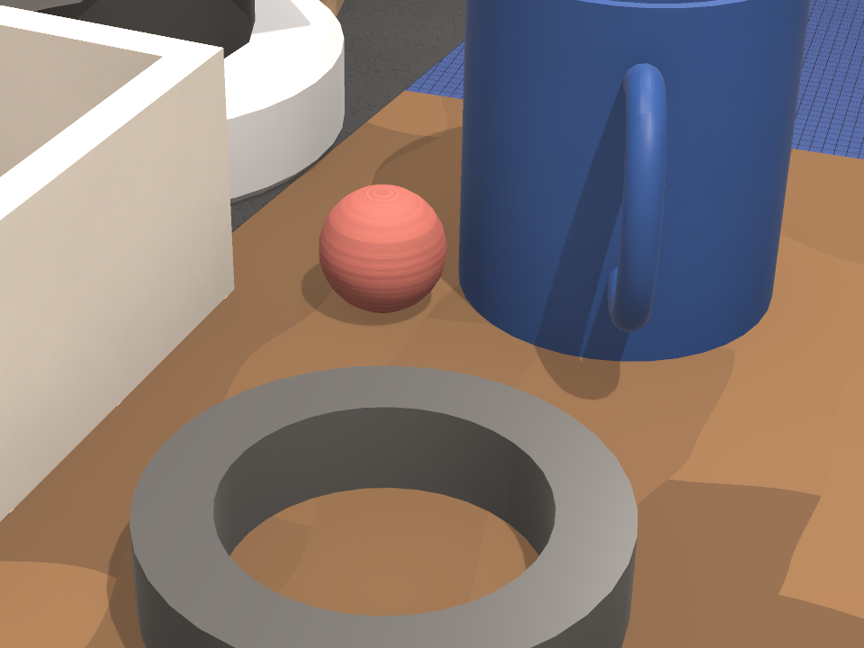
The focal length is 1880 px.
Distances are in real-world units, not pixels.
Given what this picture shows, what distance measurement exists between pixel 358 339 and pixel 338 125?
4.76 inches

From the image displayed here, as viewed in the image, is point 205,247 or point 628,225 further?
point 205,247

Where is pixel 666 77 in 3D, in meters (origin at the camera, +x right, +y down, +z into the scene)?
(0.058, -0.061, 0.470)

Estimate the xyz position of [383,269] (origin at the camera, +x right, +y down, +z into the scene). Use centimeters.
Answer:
(-1.3, -1.5, 51.2)

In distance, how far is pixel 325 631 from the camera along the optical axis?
38.2cm

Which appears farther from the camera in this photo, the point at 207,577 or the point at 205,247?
the point at 205,247

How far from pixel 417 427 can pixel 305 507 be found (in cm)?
3.4

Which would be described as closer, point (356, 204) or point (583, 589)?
point (583, 589)

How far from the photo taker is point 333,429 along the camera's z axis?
452 mm

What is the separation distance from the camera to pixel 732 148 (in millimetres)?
487

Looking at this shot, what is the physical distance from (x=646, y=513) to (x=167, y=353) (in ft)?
0.463

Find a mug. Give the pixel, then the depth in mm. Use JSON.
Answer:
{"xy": [571, 169], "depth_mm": 487}

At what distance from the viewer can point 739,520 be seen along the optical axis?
0.455 meters

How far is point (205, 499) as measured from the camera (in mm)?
419

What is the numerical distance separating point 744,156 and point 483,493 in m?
0.115

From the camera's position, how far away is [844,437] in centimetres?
48.5

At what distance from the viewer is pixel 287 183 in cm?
59.9

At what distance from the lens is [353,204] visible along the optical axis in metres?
0.517
